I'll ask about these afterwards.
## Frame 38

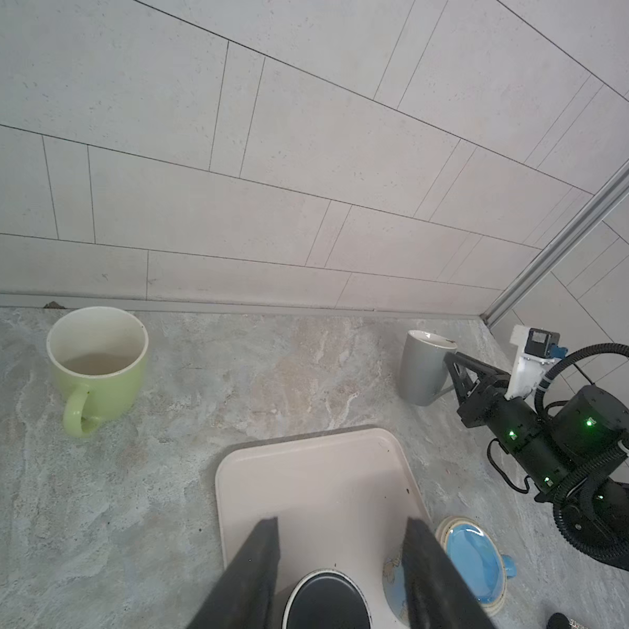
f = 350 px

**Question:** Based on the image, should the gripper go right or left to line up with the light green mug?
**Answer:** left

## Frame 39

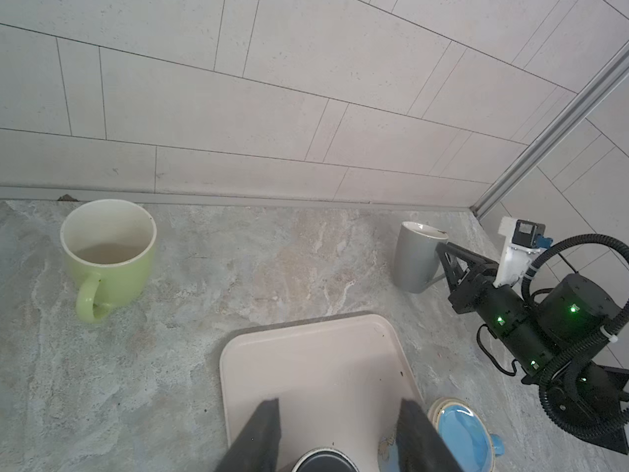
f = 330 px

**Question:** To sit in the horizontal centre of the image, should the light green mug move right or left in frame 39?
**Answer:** right

